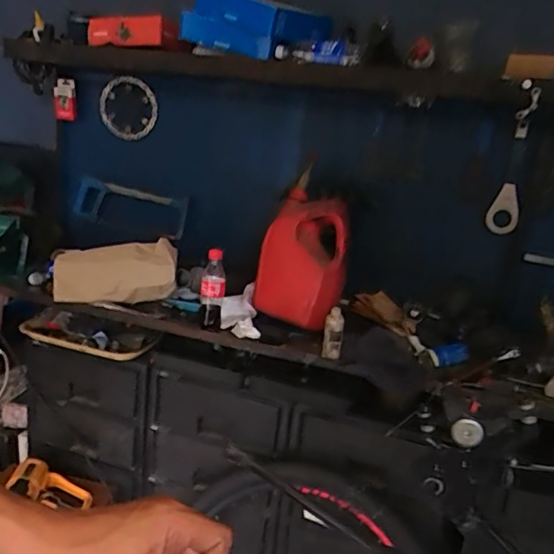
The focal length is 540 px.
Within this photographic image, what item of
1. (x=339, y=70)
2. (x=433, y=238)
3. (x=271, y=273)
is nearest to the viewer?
(x=339, y=70)

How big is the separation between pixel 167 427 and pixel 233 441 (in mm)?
181

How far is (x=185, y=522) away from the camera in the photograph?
0.365 metres

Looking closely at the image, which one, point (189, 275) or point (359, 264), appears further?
point (359, 264)

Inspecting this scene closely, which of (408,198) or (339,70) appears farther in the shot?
(408,198)

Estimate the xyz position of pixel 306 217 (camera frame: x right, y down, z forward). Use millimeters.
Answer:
(69, -138, 1252)

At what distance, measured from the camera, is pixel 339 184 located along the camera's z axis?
1.387m

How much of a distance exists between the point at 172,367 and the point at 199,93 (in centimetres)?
68.1

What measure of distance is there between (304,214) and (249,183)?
0.652ft

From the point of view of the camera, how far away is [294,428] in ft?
3.928

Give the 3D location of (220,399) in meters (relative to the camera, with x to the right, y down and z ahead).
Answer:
(-0.131, 0.285, 1.256)

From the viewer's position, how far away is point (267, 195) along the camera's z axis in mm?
1337

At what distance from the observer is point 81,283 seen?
1277mm

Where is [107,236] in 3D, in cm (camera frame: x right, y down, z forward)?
(-52.0, -12.5, 164.5)

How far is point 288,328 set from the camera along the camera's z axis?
1.256 metres

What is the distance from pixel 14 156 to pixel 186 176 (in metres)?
0.634

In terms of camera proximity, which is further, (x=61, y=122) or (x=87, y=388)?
(x=61, y=122)

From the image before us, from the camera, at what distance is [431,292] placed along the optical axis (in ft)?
5.042

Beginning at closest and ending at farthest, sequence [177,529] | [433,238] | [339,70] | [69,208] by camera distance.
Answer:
[177,529]
[339,70]
[433,238]
[69,208]

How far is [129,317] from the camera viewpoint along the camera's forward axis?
4.099ft

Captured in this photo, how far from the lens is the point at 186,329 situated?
3.940 feet

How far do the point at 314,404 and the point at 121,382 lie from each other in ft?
1.616

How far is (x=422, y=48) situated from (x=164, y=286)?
771mm
